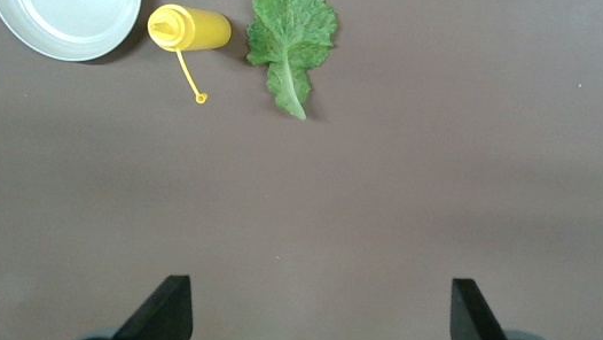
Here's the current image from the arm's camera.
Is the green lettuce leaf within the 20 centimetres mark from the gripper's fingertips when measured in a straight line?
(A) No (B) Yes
A
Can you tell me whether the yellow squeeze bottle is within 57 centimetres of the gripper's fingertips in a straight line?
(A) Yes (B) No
A
